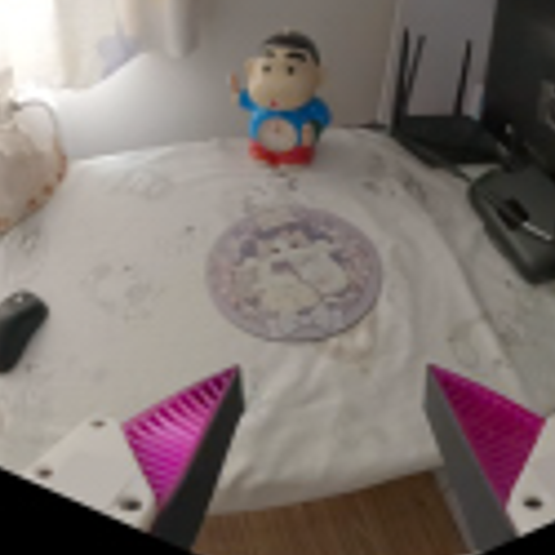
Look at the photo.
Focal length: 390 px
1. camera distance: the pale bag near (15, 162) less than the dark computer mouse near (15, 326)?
no
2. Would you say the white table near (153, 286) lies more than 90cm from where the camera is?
no
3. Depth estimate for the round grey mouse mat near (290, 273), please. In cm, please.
About 49.5cm.
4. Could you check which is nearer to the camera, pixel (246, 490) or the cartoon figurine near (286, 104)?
That would be pixel (246, 490).
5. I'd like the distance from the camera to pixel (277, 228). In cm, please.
Its depth is about 54.6cm.
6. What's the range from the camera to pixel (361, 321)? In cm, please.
Maybe 44.9cm.
